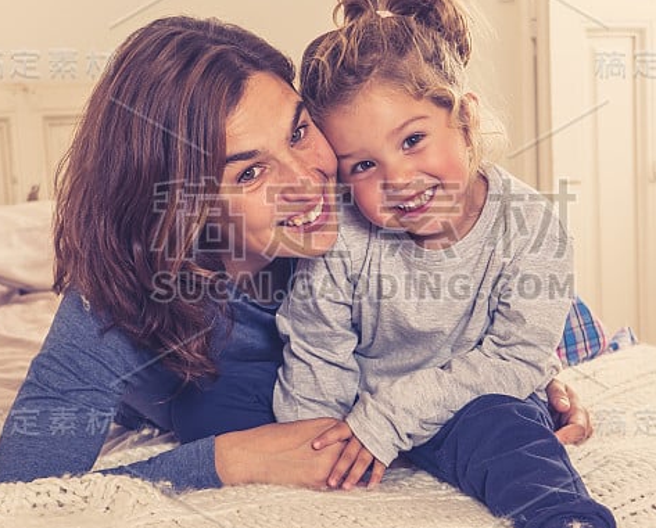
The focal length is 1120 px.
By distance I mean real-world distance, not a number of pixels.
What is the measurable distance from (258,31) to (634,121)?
1.27 metres

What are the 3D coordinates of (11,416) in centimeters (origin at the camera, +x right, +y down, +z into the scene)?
(-35, 17, 127)

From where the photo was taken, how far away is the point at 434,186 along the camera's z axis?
135 cm

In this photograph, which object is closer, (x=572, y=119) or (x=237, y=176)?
(x=237, y=176)

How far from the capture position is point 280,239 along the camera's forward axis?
132cm

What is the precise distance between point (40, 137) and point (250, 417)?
7.09ft

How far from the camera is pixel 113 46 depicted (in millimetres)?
3468

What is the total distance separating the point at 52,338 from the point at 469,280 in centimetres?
50

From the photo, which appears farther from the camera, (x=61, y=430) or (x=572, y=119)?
(x=572, y=119)

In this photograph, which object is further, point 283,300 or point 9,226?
point 9,226

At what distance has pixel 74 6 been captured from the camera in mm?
3402

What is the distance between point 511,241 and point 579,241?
1.86 m

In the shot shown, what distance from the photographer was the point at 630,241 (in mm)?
3211

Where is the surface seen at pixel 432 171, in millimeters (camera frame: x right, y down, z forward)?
(125, -111, 1340)

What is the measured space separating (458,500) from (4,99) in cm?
250

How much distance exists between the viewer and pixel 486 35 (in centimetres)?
151

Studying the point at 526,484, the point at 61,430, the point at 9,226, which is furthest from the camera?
the point at 9,226

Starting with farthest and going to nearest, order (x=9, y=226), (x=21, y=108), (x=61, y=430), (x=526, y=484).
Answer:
(x=21, y=108), (x=9, y=226), (x=61, y=430), (x=526, y=484)

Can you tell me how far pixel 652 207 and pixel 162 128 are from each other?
2.25 m

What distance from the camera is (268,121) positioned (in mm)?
1280

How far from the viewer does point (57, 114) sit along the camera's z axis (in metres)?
3.34

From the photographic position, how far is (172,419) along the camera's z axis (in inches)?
56.9

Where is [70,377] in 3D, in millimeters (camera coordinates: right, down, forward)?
(-292, 129, 1283)
